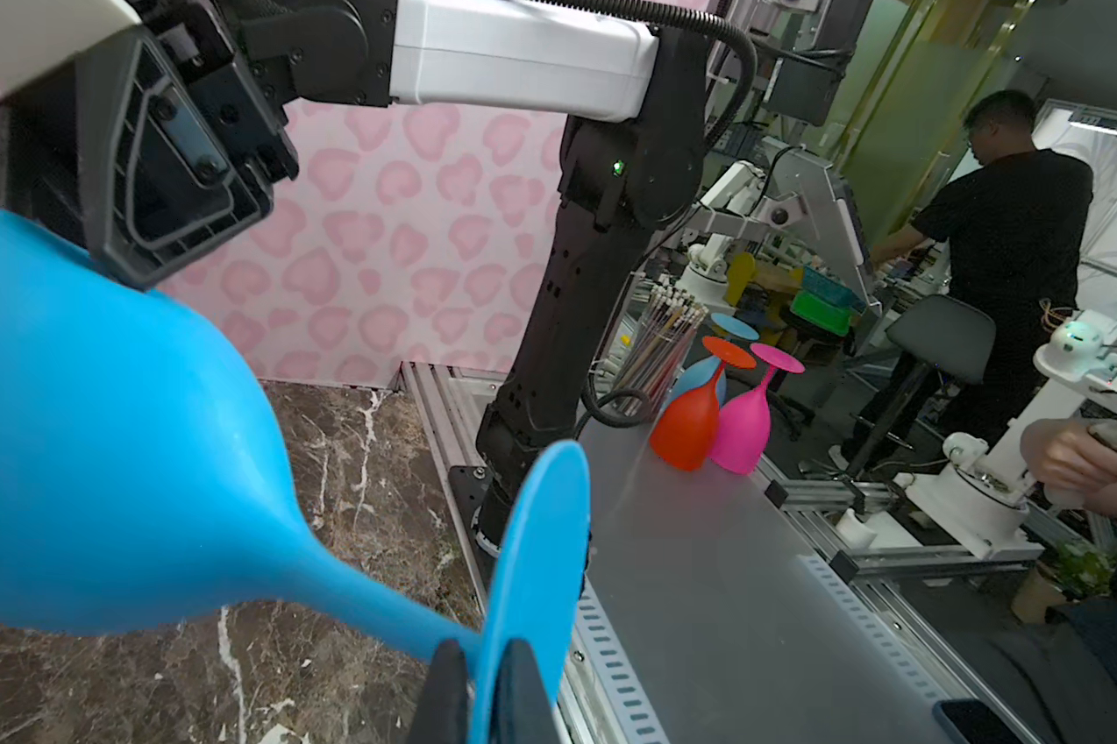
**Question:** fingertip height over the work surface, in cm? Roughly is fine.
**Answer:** 35 centimeters.

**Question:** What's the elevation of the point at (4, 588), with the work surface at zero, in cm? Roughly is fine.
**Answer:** 30 centimeters.

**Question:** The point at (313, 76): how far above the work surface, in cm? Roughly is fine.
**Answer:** 39 centimeters.

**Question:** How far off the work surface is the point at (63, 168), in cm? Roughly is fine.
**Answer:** 35 centimeters.

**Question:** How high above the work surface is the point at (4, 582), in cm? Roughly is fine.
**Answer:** 31 centimeters.

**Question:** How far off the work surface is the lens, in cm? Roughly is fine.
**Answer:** 43 centimeters.

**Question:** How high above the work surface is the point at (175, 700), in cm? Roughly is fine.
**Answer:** 0 centimeters.

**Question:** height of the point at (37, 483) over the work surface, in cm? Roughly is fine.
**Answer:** 33 centimeters.

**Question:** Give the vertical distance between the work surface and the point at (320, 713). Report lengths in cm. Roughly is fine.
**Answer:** 0 centimeters.

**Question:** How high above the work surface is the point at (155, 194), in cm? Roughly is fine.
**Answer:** 36 centimeters.

